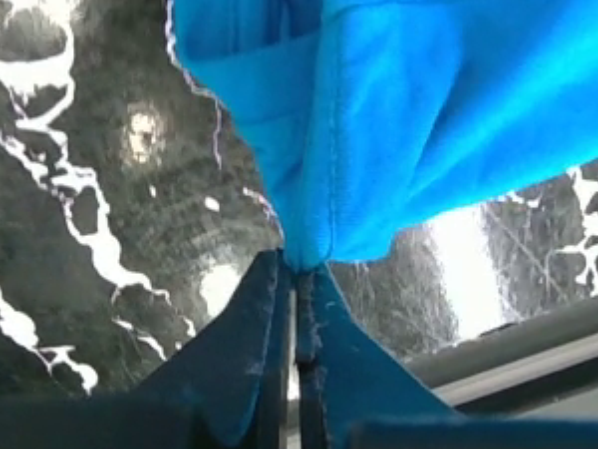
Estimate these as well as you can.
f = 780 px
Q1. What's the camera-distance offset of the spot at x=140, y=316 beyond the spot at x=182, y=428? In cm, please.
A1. roughly 17.7 centimeters

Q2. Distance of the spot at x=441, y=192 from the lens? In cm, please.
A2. roughly 16.8 centimeters

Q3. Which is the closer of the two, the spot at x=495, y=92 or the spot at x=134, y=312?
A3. the spot at x=495, y=92

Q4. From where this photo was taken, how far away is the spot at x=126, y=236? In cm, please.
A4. roughly 20.0 centimeters

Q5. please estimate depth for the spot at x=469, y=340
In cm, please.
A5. roughly 24.5 centimeters

